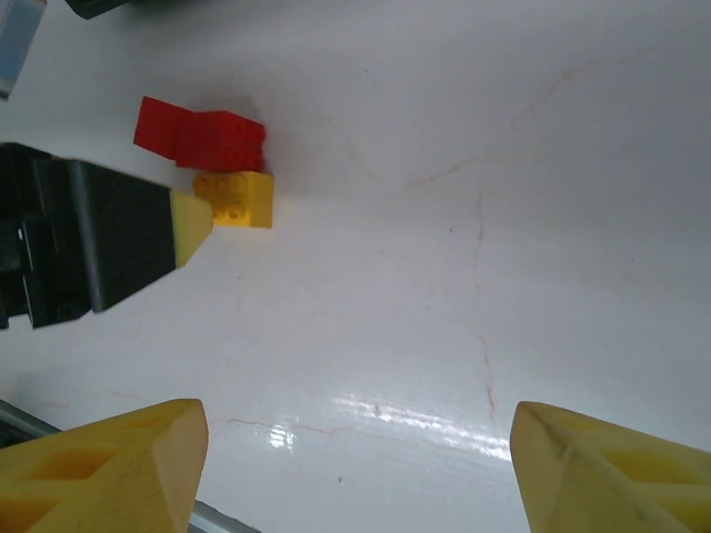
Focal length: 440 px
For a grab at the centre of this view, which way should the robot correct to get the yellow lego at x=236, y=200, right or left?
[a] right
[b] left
b
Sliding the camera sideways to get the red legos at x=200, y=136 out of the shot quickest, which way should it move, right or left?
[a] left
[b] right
b
